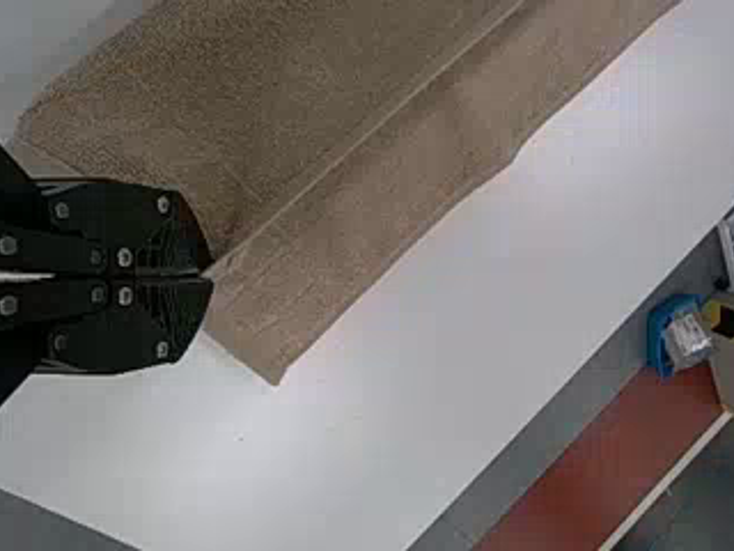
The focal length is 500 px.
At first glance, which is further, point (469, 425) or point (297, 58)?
point (469, 425)

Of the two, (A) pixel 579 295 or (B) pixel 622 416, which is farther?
(B) pixel 622 416

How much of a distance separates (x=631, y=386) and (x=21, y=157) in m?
2.29

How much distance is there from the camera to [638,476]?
236.7 cm

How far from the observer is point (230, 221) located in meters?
0.28

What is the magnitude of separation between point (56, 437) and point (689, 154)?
1.728 ft

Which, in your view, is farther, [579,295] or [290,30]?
[579,295]

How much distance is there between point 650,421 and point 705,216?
7.013ft

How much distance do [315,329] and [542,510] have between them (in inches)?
85.08

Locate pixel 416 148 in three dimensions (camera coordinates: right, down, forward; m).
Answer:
(0.031, -0.081, 0.314)

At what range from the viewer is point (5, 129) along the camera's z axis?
22.8 centimetres

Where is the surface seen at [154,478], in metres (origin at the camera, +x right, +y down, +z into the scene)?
(-0.134, 0.129, 0.317)

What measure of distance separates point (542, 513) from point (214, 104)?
2304 mm

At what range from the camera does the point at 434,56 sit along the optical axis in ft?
0.95

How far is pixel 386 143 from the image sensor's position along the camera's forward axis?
304 millimetres

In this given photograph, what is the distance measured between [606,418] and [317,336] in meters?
2.11

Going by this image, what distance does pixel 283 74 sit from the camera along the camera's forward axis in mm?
265

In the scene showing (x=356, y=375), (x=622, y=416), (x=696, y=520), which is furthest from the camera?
(x=696, y=520)

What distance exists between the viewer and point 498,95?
328 mm

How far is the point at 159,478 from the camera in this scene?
319 millimetres

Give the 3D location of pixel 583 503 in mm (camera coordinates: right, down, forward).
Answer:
(986, 1040, 2233)

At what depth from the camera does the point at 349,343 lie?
34.9 centimetres

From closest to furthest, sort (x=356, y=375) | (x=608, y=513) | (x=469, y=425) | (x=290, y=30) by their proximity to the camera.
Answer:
1. (x=290, y=30)
2. (x=356, y=375)
3. (x=469, y=425)
4. (x=608, y=513)
